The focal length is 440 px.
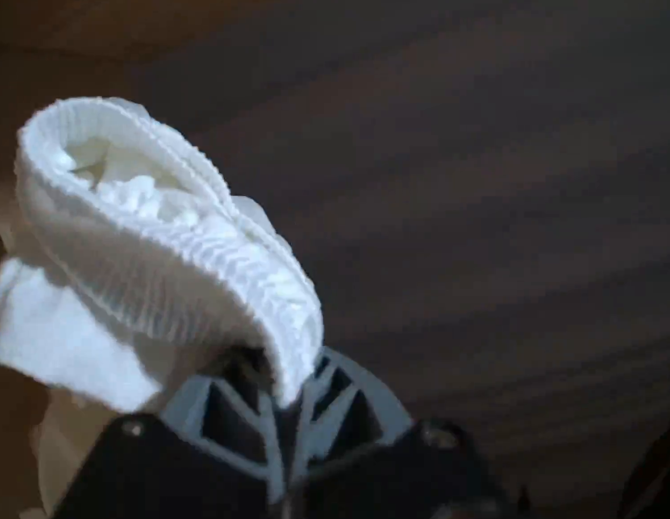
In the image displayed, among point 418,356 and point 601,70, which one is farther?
point 418,356

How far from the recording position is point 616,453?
2.941 ft

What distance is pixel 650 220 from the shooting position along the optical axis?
2.270 feet

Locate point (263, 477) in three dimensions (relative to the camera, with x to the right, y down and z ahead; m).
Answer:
(-0.012, 0.037, 0.072)

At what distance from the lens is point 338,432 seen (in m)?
0.09

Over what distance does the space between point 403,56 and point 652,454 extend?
76.7 cm

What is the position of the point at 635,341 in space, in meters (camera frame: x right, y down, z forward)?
(0.559, 0.157, 0.789)

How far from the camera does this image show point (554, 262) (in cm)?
75.1

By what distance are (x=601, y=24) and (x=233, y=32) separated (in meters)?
0.57

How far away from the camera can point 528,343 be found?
824 mm

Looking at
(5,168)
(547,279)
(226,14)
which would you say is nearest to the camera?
(5,168)

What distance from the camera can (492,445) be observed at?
93.0 centimetres

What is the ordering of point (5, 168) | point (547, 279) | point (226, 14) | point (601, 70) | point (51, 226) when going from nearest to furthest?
point (51, 226)
point (5, 168)
point (226, 14)
point (601, 70)
point (547, 279)

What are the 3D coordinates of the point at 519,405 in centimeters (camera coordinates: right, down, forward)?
(37.1, 29.4, 88.2)

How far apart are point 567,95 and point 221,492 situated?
73.4cm

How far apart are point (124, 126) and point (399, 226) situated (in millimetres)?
676

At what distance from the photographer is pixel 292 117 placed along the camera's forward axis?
2.336 feet

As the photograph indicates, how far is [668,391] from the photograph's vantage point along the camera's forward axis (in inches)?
32.48

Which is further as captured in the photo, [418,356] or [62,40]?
[418,356]

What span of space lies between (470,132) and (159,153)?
647 millimetres

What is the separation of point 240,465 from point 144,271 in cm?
5.3

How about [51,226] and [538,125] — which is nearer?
[51,226]

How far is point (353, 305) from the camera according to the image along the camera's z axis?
844 millimetres
